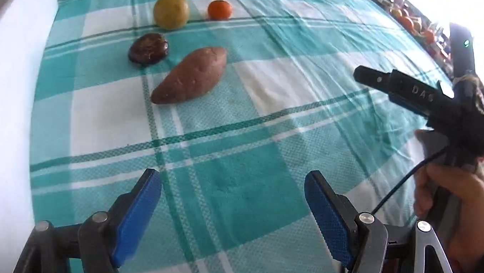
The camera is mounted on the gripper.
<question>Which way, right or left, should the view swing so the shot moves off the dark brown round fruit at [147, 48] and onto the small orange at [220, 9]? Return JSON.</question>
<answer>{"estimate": "right"}</answer>
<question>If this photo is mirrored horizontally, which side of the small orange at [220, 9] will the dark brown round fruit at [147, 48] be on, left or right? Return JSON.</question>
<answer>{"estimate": "right"}</answer>
